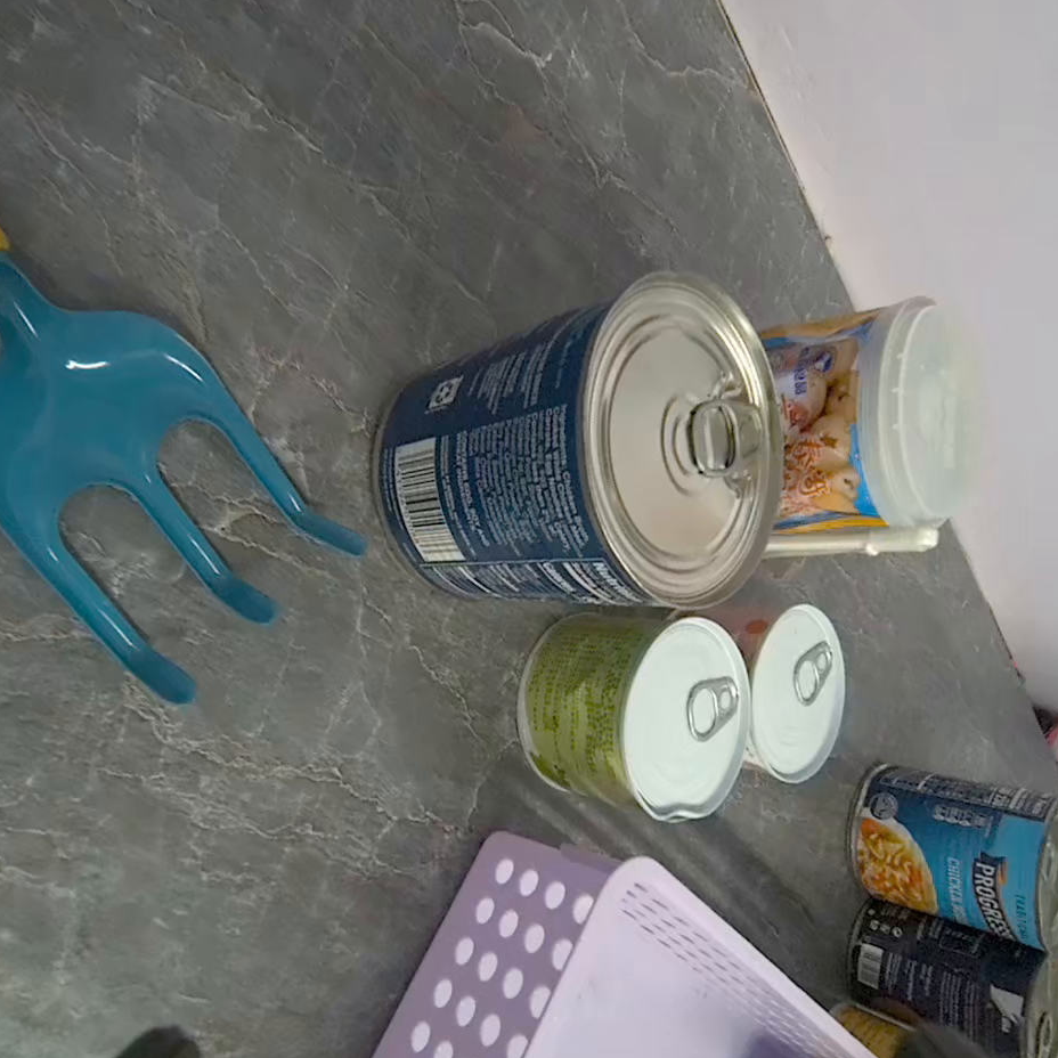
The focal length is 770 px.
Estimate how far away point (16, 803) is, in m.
0.209
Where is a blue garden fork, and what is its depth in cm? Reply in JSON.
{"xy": [95, 379], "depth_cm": 20.7}
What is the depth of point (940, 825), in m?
0.460
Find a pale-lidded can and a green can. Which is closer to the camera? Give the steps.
Pale-lidded can: pixel (580, 455), depth ≈ 19.2 cm
Green can: pixel (634, 692), depth ≈ 27.4 cm
Comparison: 19.2 < 27.4
Closer to the camera: pale-lidded can
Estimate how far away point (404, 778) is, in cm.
28.6
